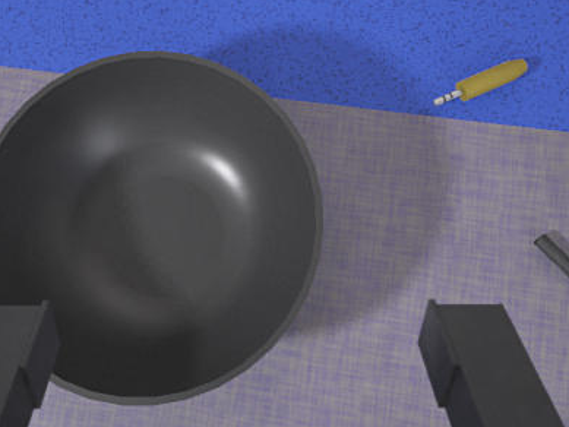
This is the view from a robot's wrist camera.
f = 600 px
the depth at the plug at column 484, row 81, in cm? Answer in a sentence.

The image puts the plug at column 484, row 81 at a depth of 28.9 cm.

How far does the bowl at column 149, row 224 lie from the point of view of this shot, in cm? Answer in a sentence.

From the viewpoint of this photo, the bowl at column 149, row 224 is 28.0 cm away.

Tell me the distance from the camera to point column 464, row 129. (Unit: cm) Tell me briefly.

The depth of point column 464, row 129 is 29.4 cm.

What is the Euclidean distance between point column 498, row 263 and the bowl at column 149, row 224, in cm? Answer in a sentence.

Going straight from point column 498, row 263 to the bowl at column 149, row 224 covers 16.2 cm.

If I'm looking through this camera, how far away is point column 190, row 326, in cm? Answer in a sentence.

The camera is separated from point column 190, row 326 by 26.5 cm.

How far does the camera sit from point column 498, row 263, in cm? Answer in a sentence.

The range from the camera to point column 498, row 263 is 28.2 cm.

Distance of point column 274, row 46 relative to the plug at column 484, row 81, in cm? Answer in a sentence.

Measured in 3D, the distance from the plug at column 484, row 81 to point column 274, row 46 is 10.2 cm.

